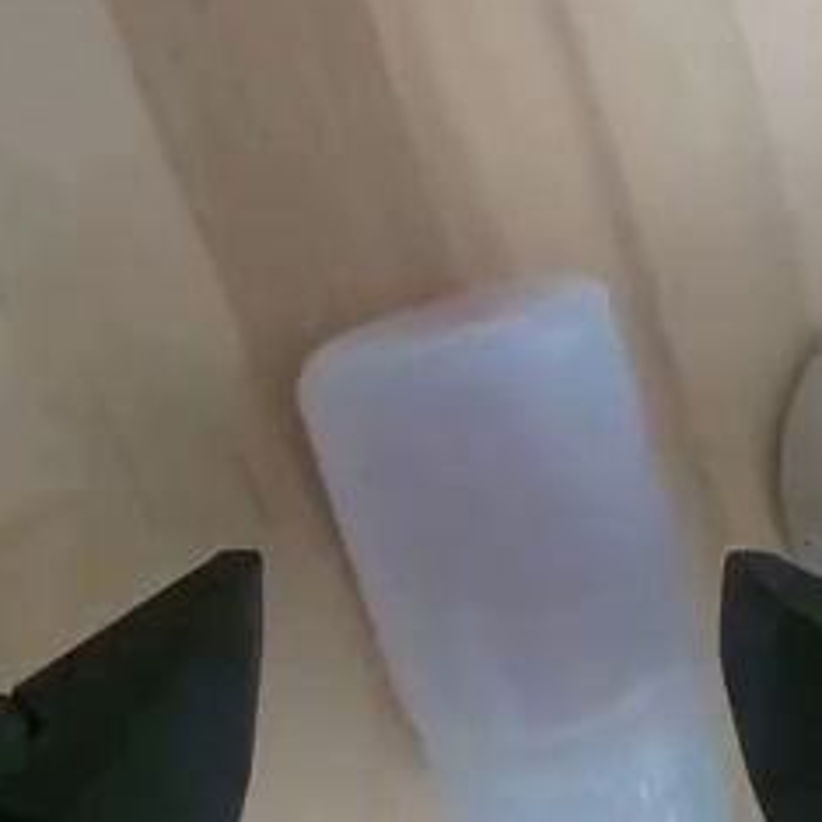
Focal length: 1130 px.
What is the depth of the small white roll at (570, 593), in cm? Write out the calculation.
True span: about 3.6 cm
Opposite edges: (380, 650), (682, 561)
Span in pixels = sqrt((682 - 380)^2 + (650 - 561)^2) = 315 px
Depth = focal length * true span / span in pixels = 1130 * 3.6 / 315 = 12.9 cm
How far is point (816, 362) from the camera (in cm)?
14.7
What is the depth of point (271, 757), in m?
0.13
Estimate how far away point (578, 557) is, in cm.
12.0
